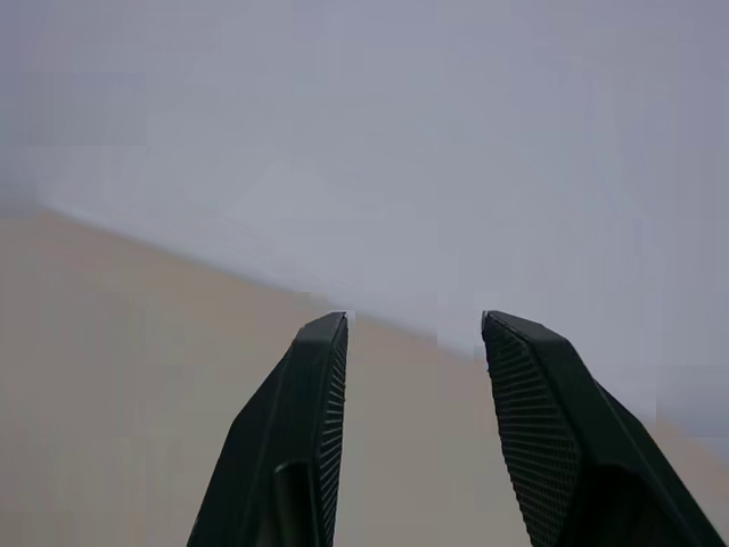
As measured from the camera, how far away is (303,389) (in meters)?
0.07

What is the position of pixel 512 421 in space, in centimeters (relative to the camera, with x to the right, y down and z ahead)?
(2.7, 2.6, 8.0)

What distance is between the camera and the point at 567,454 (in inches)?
2.43

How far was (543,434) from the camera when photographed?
68mm

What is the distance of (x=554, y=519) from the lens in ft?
0.21

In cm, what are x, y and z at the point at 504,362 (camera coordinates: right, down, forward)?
(2.7, 1.7, 8.5)

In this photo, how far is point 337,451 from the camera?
0.07 m

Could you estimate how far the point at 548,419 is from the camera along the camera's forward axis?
6.7 centimetres

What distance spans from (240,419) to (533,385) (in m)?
0.05

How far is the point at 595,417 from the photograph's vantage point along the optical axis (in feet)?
0.21

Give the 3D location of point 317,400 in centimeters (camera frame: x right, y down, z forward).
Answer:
(-0.7, 1.9, 6.7)

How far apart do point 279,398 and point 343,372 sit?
0.02m

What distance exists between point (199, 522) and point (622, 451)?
5.5 cm

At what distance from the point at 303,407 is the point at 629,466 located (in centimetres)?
4.4

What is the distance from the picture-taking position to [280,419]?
64 millimetres

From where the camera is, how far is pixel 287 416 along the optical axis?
0.212 ft
